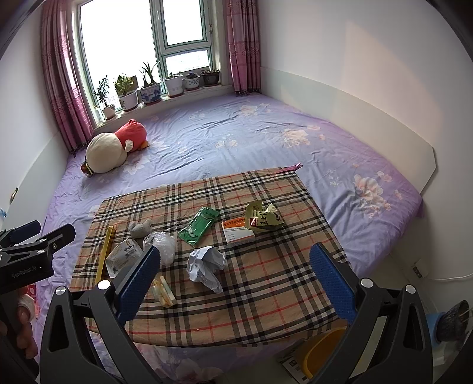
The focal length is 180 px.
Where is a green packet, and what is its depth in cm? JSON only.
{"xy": [198, 227], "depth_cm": 34.3}
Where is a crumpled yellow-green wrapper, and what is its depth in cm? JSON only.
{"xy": [262, 218], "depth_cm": 30.3}
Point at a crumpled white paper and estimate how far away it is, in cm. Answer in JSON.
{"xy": [207, 264], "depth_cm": 25.4}
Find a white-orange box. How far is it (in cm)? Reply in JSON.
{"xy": [239, 232], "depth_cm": 31.8}
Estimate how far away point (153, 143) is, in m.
1.196
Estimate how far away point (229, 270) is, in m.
0.279
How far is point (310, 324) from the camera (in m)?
0.194
